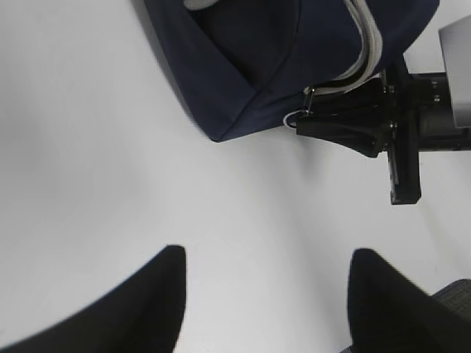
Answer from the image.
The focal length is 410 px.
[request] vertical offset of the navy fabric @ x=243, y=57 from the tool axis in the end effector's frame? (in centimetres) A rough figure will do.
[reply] up by 5
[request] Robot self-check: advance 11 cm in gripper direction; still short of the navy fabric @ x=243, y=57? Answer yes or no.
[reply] yes
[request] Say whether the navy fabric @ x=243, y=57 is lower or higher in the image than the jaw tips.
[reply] higher
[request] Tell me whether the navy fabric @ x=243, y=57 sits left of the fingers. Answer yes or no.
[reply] yes
